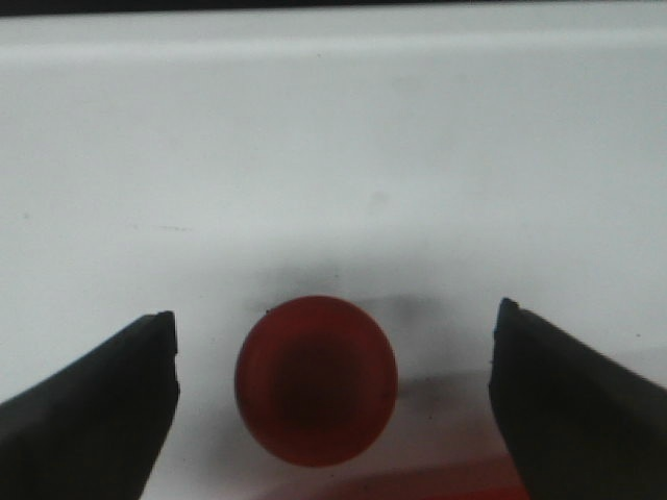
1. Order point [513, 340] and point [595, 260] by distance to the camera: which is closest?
I'd say point [513, 340].
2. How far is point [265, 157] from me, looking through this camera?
Around 211 mm.
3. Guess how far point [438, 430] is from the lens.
Estimated at 192 mm.
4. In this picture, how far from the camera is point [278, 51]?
Around 221 mm.
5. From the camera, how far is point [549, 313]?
The depth is 207 mm.
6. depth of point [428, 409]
Looks like 194 mm.
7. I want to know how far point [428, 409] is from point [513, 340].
They're about 101 mm apart.
